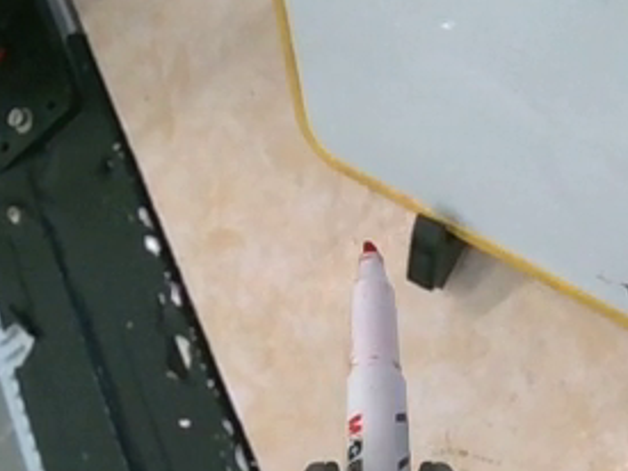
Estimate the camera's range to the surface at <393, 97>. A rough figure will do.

I'd estimate 38cm.

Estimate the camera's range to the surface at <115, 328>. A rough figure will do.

I'd estimate 52cm.

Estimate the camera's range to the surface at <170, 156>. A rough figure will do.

I'd estimate 53cm.

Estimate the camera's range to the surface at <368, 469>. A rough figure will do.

I'd estimate 13cm.

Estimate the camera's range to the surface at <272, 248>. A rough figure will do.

I'd estimate 48cm.

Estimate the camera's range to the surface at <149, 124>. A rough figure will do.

I'd estimate 54cm.

